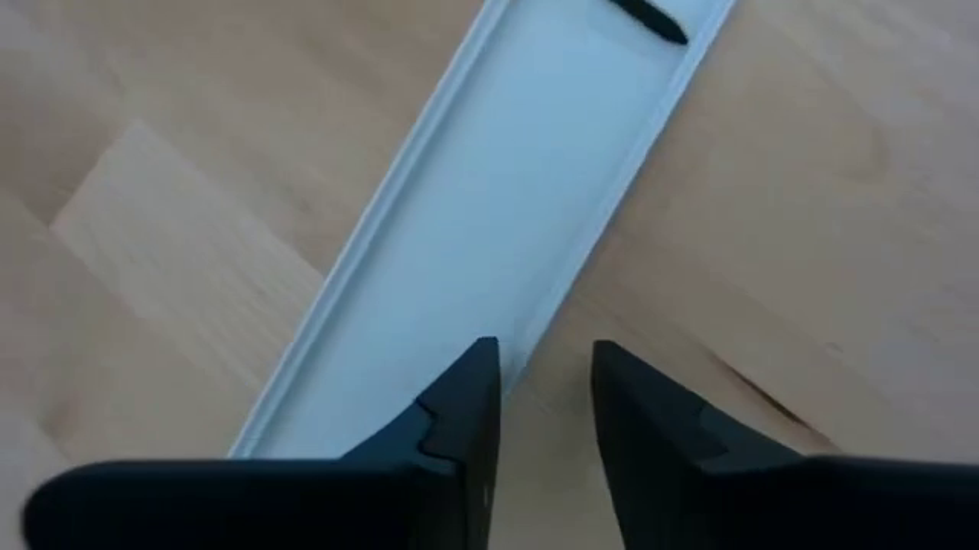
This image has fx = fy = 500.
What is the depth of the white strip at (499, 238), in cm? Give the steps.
Physical size ≈ 5.5 cm
Edges: (388, 174), (572, 280)
Size in the image = √((572 − 388)² + (280 − 174)²) = 212 px
Depth = focal length × physical size / size in the image = 500 × 5.5 / 212 = 13.0 cm
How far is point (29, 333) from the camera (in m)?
0.15
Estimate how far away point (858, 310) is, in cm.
10.6
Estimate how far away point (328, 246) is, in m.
0.14
